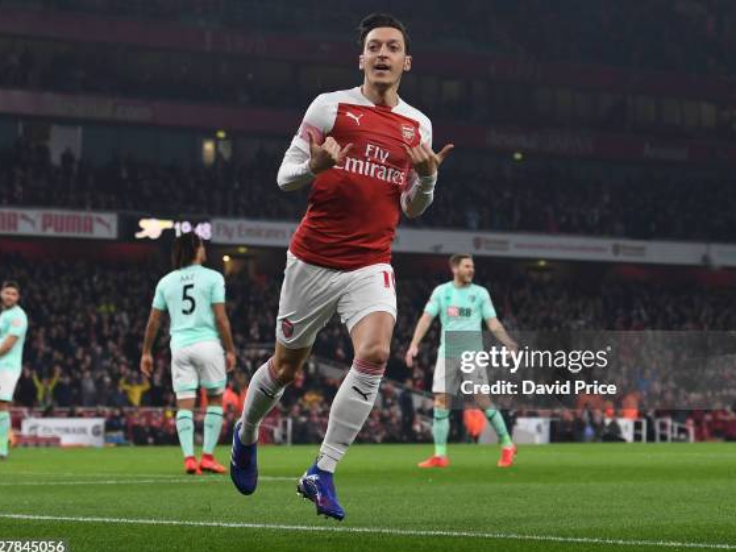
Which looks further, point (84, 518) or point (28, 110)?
point (28, 110)

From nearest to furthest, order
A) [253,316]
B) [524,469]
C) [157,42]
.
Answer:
[524,469] < [253,316] < [157,42]

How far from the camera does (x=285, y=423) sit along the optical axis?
30.8 metres

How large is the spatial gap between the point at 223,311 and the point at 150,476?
1753mm

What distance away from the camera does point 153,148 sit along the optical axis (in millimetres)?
50919

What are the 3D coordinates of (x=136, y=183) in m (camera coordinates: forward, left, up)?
(46.49, 7.64, 3.04)

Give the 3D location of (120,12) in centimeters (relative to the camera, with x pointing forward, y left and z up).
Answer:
(5053, 888, 945)

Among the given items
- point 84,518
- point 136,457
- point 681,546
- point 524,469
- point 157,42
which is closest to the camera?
point 681,546

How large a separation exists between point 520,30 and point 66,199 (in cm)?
2220

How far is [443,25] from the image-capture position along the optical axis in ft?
187

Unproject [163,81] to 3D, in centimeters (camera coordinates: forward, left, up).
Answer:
(5179, 750, 716)

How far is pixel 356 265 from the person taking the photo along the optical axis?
7719mm

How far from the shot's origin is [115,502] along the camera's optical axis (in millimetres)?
9565

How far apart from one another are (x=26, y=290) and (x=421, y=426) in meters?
12.4

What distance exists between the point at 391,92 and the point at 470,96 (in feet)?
161

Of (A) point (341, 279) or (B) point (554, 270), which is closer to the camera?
(A) point (341, 279)

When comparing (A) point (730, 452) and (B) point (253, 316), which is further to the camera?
(B) point (253, 316)

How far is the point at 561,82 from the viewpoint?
56.1 meters

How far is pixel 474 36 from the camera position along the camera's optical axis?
5790 cm

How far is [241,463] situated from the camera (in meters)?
8.58

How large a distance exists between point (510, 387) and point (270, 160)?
19.5 m

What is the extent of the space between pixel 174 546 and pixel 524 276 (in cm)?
4782

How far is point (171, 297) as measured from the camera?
13.7 m
